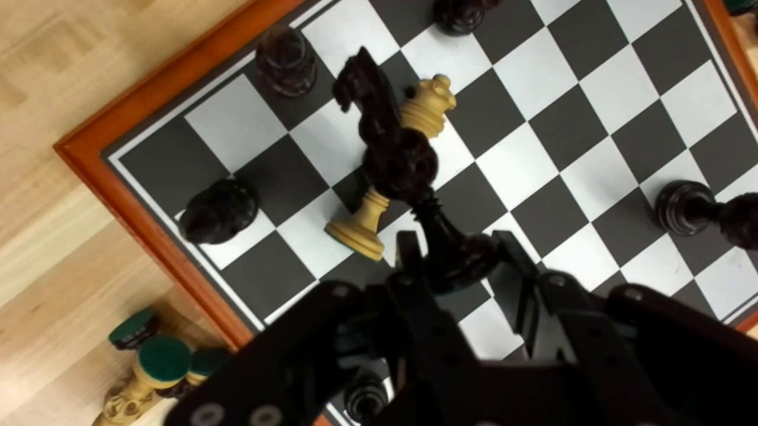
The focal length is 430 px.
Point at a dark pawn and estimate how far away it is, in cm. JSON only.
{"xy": [222, 209], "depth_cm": 19.9}
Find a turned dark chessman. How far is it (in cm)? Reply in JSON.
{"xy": [401, 155], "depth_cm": 14.2}
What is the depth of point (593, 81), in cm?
26.5
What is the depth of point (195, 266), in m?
0.246
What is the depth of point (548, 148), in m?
0.267
